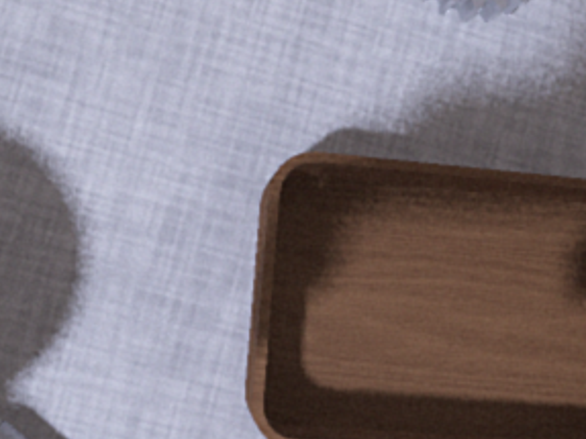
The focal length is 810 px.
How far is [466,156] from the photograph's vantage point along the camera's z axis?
26.0 cm

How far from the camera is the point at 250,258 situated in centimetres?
24.8

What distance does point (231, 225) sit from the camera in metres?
0.248

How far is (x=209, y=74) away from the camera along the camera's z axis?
0.251 metres

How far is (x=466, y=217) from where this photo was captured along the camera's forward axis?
25.5cm

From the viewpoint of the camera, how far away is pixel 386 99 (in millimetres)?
258

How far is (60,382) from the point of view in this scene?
237 mm

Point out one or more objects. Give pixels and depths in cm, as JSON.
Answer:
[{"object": "tray", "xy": [456, 313], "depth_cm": 25.1}]
